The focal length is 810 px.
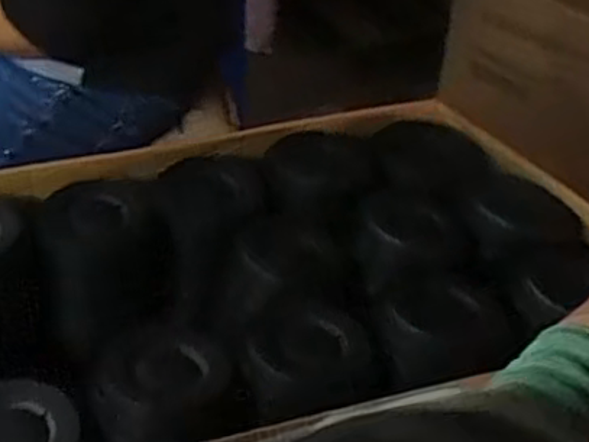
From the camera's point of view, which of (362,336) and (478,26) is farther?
(478,26)

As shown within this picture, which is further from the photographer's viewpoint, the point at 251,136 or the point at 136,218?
the point at 251,136

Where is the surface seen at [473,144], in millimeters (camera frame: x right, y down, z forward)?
(211, -91, 996)

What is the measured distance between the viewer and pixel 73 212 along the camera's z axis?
32.62 inches

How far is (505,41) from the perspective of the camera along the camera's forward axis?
6.133 feet

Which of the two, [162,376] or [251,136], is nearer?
[162,376]

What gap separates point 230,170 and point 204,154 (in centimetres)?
5.6

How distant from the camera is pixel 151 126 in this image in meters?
1.114

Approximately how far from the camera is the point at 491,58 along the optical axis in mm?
1895

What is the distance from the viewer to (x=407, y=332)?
0.743 metres

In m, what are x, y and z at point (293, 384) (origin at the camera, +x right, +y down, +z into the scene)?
(-0.002, 0.138, 0.687)

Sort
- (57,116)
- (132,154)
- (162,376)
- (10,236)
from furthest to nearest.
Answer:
1. (57,116)
2. (132,154)
3. (10,236)
4. (162,376)

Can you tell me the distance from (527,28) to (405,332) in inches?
49.04

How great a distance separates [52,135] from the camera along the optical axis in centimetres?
105.7

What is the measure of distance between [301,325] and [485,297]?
17.8cm

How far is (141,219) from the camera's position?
83.4cm

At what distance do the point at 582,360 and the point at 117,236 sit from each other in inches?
23.10

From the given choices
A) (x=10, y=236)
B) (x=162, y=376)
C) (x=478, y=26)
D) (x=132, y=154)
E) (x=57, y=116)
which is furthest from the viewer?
(x=478, y=26)

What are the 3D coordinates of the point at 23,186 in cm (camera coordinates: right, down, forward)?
(-29.7, -3.8, 86.6)

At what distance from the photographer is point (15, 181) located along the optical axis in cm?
86.3

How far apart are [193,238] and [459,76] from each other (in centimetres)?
128.5

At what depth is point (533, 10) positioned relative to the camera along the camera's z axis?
1.776 m

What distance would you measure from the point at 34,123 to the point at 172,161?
0.241 metres
